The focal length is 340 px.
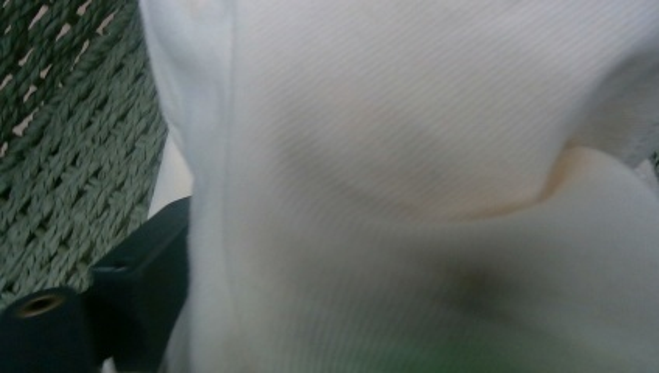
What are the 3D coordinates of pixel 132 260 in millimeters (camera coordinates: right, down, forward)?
(-37, 14, 63)

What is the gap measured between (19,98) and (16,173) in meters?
0.03

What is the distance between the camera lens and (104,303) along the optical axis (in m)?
0.06

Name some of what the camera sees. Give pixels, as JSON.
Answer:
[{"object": "cloth", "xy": [404, 156]}]

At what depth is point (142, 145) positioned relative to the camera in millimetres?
128

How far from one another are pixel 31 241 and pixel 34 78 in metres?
0.06

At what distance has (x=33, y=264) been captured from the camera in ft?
0.39

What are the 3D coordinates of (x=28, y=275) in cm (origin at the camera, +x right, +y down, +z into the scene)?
(-10.7, 3.2, 11.9)

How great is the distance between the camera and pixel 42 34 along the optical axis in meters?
0.12

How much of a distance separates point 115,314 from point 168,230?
1.9 centimetres

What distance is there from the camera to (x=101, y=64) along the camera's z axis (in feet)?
0.46

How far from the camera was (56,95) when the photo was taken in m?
0.14

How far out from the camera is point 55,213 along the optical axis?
0.12 m

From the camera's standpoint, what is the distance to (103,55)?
14.2 centimetres

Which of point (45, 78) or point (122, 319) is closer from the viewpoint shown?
point (122, 319)

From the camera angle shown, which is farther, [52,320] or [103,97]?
[103,97]

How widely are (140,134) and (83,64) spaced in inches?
1.69

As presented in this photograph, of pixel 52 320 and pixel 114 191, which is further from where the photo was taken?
pixel 114 191
